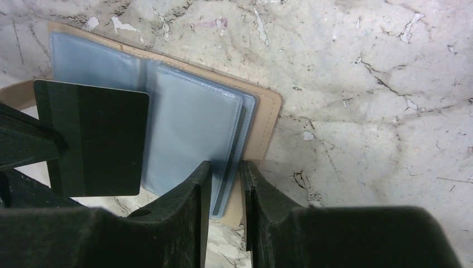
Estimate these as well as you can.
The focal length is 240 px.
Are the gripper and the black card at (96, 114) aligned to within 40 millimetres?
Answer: No
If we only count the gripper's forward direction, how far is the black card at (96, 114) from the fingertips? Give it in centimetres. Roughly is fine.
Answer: The forward offset of the black card at (96, 114) from the gripper's fingertips along the gripper's pointing direction is 2 centimetres.
